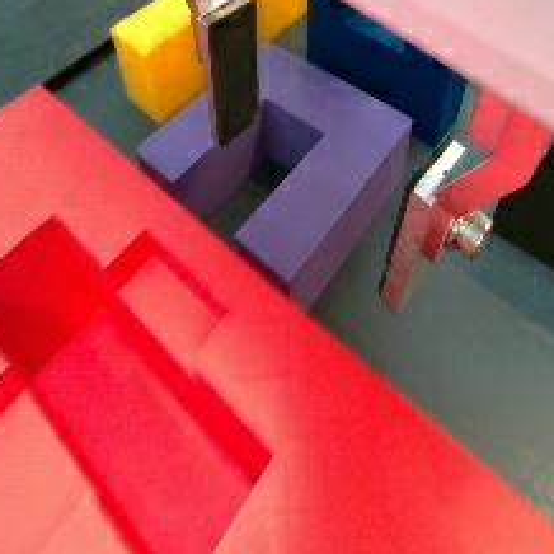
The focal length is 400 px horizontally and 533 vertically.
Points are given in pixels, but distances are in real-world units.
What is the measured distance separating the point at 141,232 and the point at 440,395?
4.96 inches

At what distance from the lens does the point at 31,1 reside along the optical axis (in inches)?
10.46

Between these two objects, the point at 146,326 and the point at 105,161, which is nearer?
the point at 146,326

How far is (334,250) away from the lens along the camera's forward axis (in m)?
0.18

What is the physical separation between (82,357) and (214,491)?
0.239 ft

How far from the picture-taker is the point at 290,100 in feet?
0.69

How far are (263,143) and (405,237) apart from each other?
0.13m

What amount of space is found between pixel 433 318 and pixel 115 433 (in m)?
0.14

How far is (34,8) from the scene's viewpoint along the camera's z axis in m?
0.27

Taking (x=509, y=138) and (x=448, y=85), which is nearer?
(x=509, y=138)

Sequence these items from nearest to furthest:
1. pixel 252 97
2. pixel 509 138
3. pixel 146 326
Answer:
pixel 509 138 < pixel 146 326 < pixel 252 97

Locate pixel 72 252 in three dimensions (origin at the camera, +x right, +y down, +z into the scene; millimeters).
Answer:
(-79, -7, 155)

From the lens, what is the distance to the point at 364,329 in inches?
6.99

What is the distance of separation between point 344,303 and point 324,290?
11 millimetres

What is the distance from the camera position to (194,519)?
13.6 centimetres

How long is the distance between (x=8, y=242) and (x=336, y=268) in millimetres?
133

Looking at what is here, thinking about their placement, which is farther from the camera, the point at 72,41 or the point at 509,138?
the point at 72,41

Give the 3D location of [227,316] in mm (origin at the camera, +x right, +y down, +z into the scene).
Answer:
(-15, 9, 120)

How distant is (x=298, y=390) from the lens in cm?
10.7

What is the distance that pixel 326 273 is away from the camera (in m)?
0.18

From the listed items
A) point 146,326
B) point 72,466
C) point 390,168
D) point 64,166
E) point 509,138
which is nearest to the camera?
point 509,138

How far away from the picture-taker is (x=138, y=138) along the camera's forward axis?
0.25 m

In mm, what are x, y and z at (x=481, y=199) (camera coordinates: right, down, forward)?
(53, -15, 101)
